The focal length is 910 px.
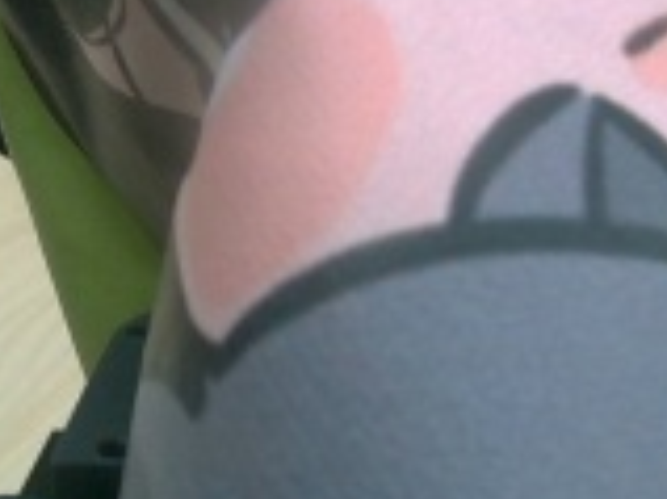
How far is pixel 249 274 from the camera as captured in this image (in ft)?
0.191

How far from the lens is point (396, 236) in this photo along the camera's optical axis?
5.5cm

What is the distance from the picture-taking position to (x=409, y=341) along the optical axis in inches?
2.09

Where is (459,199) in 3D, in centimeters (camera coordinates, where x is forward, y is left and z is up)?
(5.5, -0.7, 0.3)

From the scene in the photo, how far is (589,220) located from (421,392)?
0.015 meters

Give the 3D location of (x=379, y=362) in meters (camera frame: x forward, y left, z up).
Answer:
(0.053, -0.003, -0.007)

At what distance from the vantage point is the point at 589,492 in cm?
5.1

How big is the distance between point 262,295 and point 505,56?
0.84 inches

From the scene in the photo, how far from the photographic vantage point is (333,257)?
0.183 feet

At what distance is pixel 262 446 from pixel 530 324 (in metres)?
0.017

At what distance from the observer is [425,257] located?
0.178 feet

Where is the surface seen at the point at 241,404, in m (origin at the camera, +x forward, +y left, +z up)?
(0.056, 0.006, -0.010)

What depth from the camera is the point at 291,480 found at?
2.08 inches

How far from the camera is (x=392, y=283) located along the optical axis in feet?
0.178

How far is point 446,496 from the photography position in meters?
0.050
